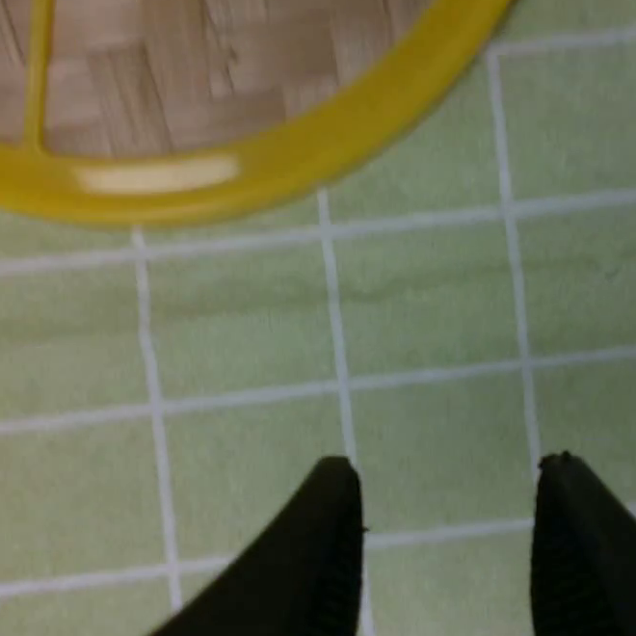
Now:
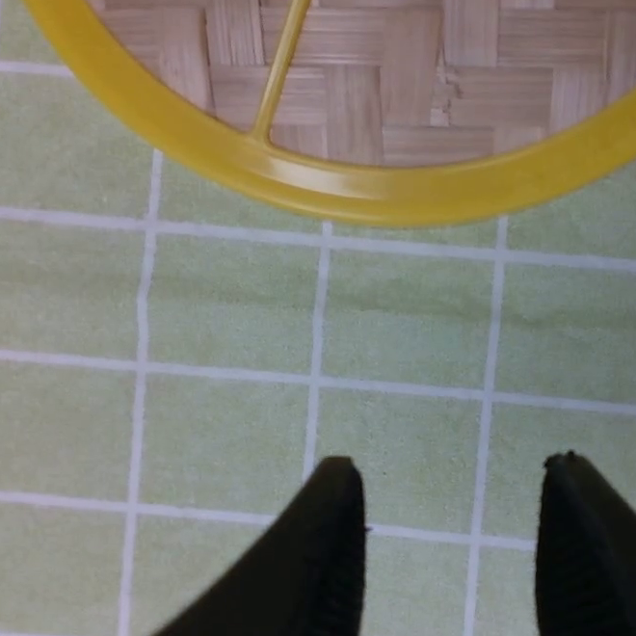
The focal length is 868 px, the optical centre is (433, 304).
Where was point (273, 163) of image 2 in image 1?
[57, 174]
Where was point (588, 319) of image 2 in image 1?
[428, 279]
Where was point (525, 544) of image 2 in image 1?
[412, 527]
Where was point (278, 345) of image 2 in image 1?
[109, 373]
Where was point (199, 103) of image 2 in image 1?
out of view
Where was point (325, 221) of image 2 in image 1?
[133, 229]
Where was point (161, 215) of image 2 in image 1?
out of view
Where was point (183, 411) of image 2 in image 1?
[19, 465]
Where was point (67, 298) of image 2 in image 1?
out of view
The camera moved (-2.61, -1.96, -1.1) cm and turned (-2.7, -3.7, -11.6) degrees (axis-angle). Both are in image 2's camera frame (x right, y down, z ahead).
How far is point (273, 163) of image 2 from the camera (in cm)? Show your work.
Match in image 1: (57, 174)
Lens distortion: small
Without the rotation = (57, 174) rotated by (2.7, 3.7, 11.6) degrees = (155, 69)
Shift in x = 155 - 273 = -118 px
Pixels from centre = 155 - 433 = -278 px
Depth = (focal length × move right - pixels from centre × move ahead) / shift = (868 × (-2.61) - (-278) × (-1.1)) / (-118) = (-2265.48 - 305.8) / (-118) = -2571.28 / (-118) = 21.8 cm
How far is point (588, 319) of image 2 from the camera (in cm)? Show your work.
Match in image 1: (428, 279)
Lens distortion: small
Without the rotation = (428, 279) rotated by (2.7, 3.7, 11.6) degrees = (493, 243)
Shift in x = 493 - 588 = -95 px
Pixels from centre = 493 - 433 = 60 px
Depth = (focal length × move right - pixels from centre × move ahead) / shift = (868 × (-2.61) - 60 × (-1.1)) / (-95) = (-2265.48 - (-66)) / (-95) = -2199.48 / (-95) = 23.2 cm
